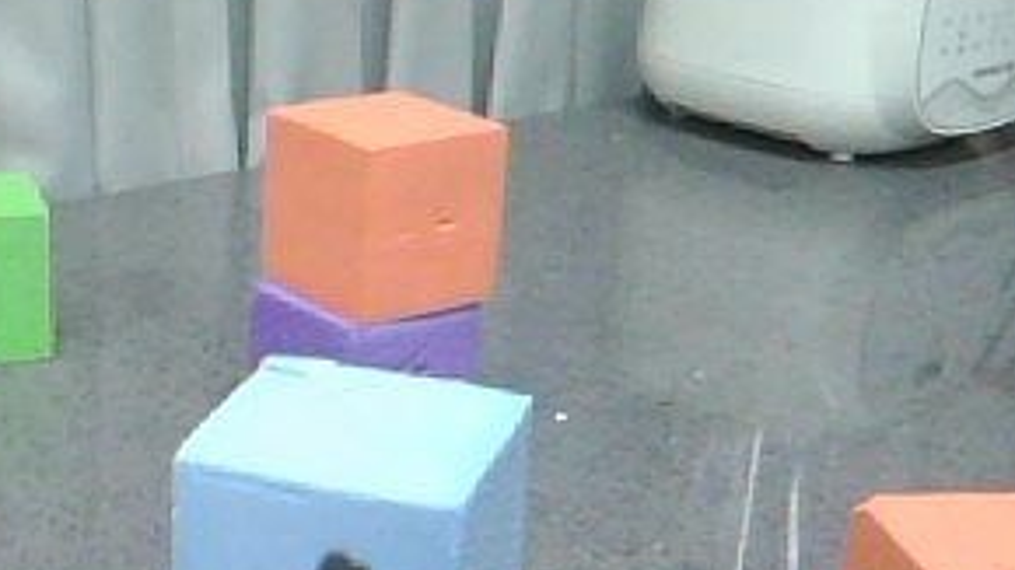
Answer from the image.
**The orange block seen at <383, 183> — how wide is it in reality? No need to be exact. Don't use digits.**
eight centimetres

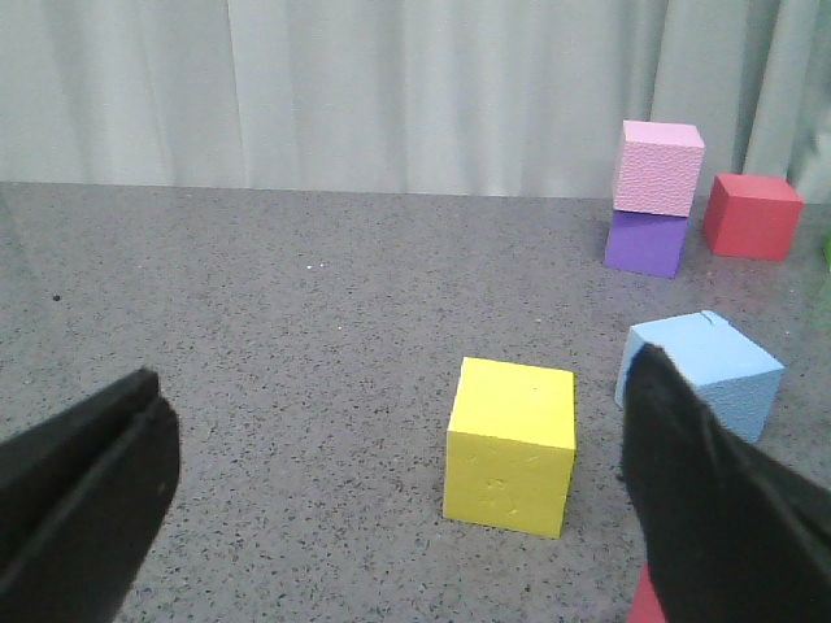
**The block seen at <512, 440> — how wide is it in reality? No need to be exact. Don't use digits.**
six centimetres

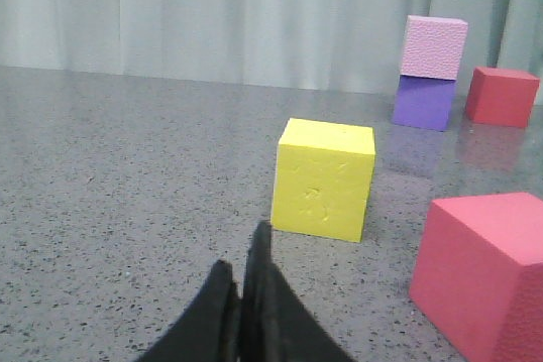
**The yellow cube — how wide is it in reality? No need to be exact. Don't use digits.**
six centimetres

